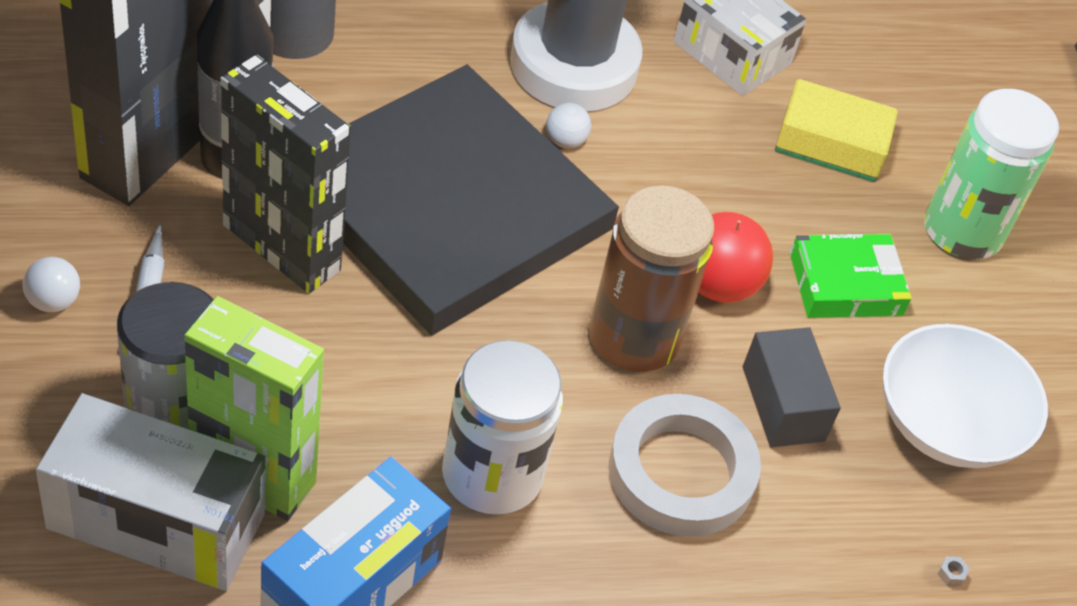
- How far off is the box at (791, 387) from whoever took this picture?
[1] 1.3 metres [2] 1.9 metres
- [1]
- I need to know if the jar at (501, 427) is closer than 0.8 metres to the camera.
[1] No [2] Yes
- [1]
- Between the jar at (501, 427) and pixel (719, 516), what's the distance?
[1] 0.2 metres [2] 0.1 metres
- [1]
